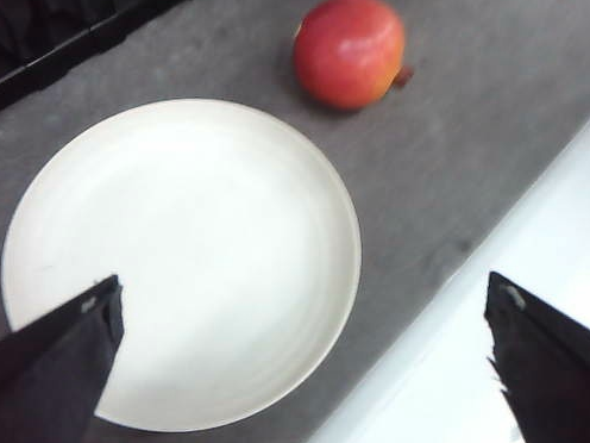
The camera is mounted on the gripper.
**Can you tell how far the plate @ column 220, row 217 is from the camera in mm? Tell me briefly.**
357 mm from the camera.

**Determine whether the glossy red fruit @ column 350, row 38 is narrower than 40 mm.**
No.

